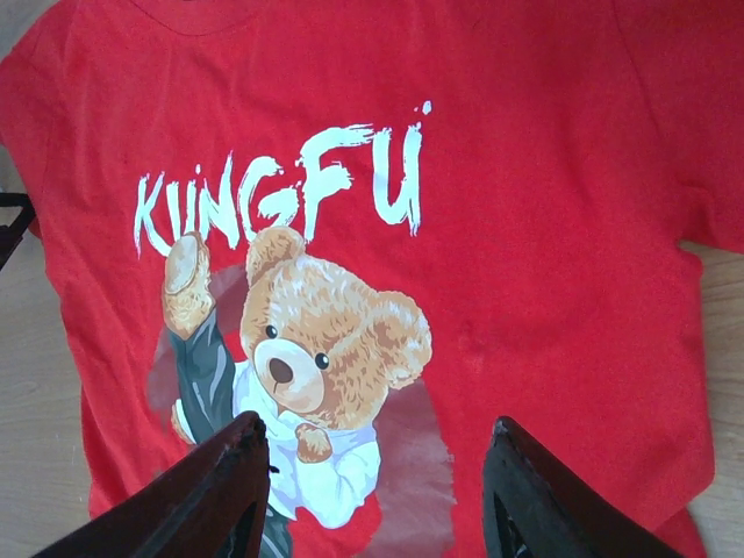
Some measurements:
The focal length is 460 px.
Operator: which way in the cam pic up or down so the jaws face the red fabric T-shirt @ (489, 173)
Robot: Up.
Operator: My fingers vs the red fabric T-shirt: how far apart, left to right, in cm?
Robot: 4.8 cm to the right.
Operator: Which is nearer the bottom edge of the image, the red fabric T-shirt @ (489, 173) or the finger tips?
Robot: The finger tips.
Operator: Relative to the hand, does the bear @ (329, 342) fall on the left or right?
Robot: Left.
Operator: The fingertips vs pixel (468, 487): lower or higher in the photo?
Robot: Higher.
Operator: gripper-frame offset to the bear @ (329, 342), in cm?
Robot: 2.7 cm to the left, 7.8 cm down, 14.0 cm forward.
